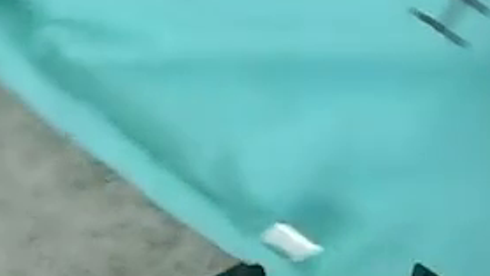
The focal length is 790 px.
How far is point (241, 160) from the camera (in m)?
0.246
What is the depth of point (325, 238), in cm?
25.2
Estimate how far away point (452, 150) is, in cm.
25.0
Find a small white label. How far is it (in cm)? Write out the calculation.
Position in the image: (281, 238)
Endpoints: (268, 228), (311, 256)
Size in the image = sqrt((311 - 268)**2 + (256 - 228)**2) = 51 px
Actual size ~ 1.6 cm
Depth = focal length * actual size / size in the image = 790 * 1.6 / 51 = 24.8 cm
